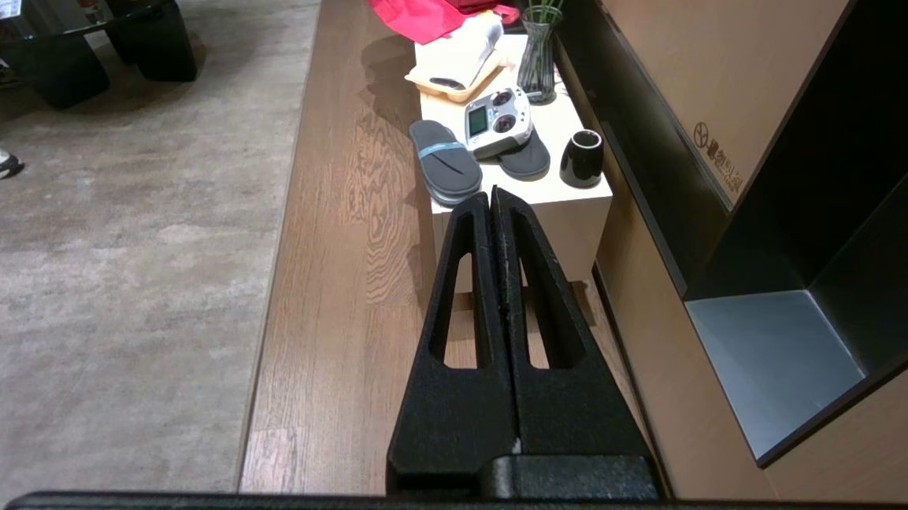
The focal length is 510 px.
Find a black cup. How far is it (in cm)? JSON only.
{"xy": [583, 153], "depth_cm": 105.2}
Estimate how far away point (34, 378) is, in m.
1.250
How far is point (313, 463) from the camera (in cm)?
109.1
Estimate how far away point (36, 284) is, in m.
1.453
